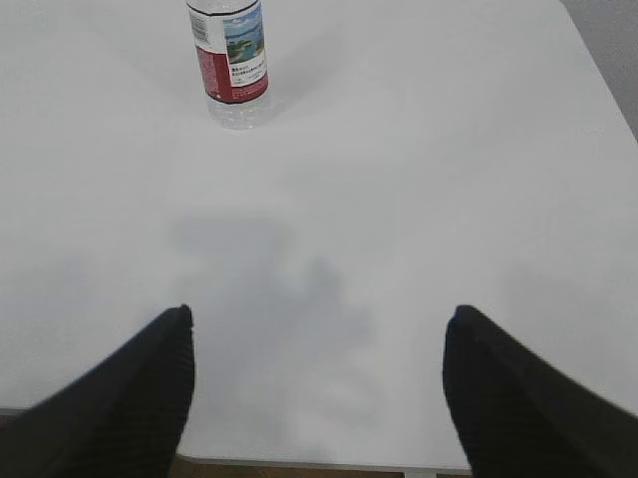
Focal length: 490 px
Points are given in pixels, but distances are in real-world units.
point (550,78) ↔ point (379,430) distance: 432 millimeters.
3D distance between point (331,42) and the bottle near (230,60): 202 millimeters.
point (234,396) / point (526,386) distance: 277 millimeters.
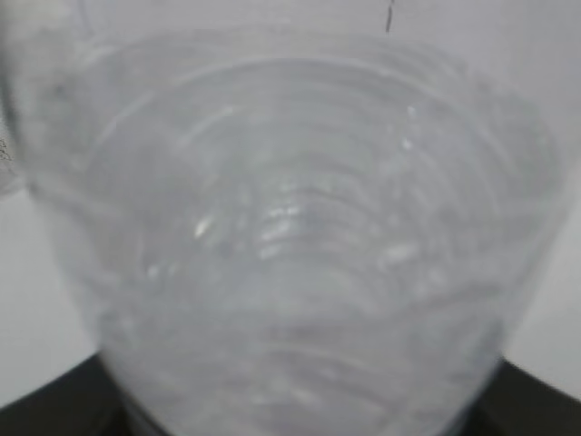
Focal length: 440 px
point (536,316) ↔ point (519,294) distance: 17 millimeters.
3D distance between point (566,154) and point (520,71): 83 millimeters.
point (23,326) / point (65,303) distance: 23 millimeters.
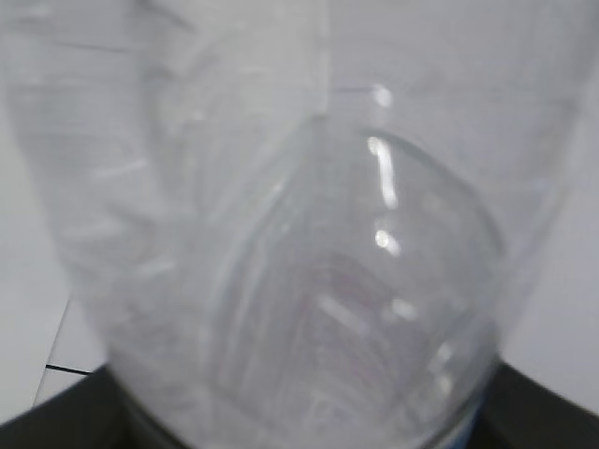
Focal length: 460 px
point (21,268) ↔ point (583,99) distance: 568 millimeters.
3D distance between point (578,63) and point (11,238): 567 millimeters.
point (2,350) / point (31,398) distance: 83 millimeters.
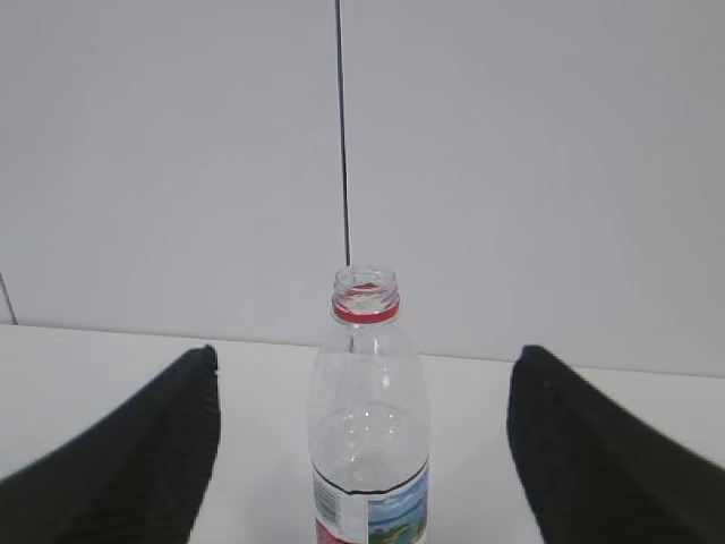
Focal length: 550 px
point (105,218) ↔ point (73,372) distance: 160 millimeters.
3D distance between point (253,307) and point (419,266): 187 millimeters.
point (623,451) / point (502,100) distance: 418 millimeters.
